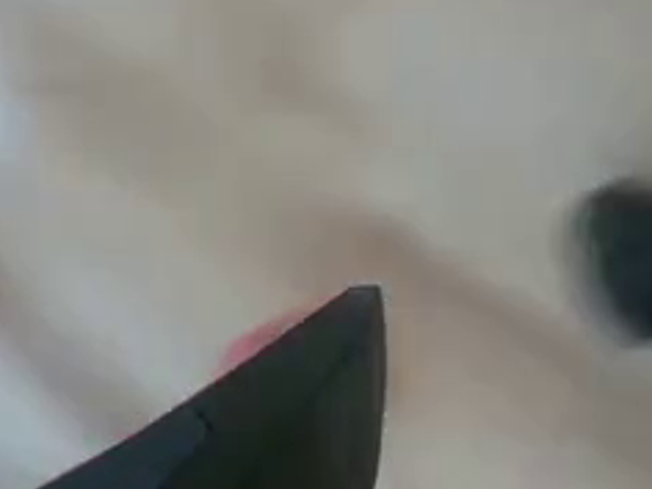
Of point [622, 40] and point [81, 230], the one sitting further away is point [81, 230].
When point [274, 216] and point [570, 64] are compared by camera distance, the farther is point [274, 216].
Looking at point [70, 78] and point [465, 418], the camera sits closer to point [465, 418].
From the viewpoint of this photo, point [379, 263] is 19.1 centimetres away.
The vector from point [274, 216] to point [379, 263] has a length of 3.0 centimetres.
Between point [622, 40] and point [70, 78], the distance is 15.6 centimetres.
